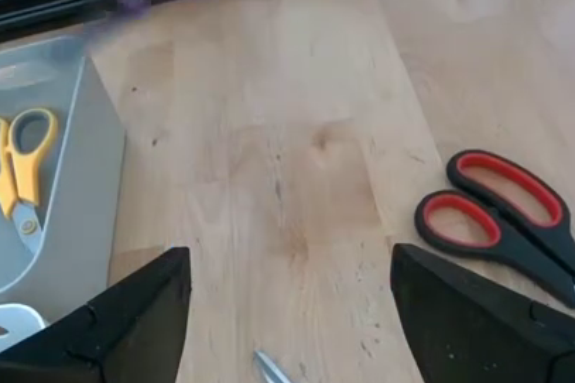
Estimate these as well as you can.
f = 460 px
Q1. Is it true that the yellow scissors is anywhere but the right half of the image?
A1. yes

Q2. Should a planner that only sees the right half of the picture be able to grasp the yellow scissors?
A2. no

